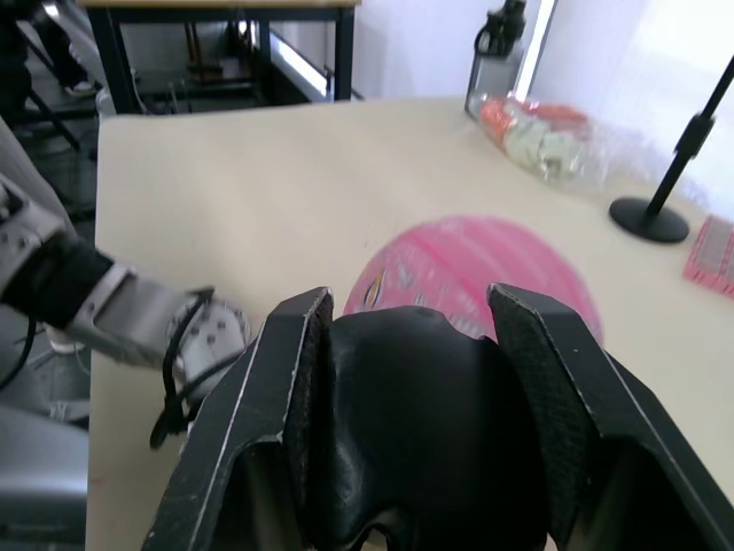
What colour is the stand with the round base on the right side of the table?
The stand is black.
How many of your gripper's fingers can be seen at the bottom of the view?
Two fingers
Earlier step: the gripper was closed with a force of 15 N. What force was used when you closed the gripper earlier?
15 N
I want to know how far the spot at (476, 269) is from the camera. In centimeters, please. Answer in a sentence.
The distance between the lens and the spot at (476, 269) is 26.2 cm.
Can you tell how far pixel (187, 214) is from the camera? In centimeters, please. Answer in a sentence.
Pixel (187, 214) is at a depth of 56.2 cm.
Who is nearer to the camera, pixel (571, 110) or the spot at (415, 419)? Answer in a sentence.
Measured from the camera, the closer of pixel (571, 110) and the spot at (415, 419) is the spot at (415, 419).
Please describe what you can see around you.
My gripper is over a pale tabletop, with a glossy black shape between its fingers and a round pink item just beyond. Towards the back are a clear plastic bag with colourful contents, a clear container with a black top and a black stand with a round base. A silver robot arm with black cables is on the left.
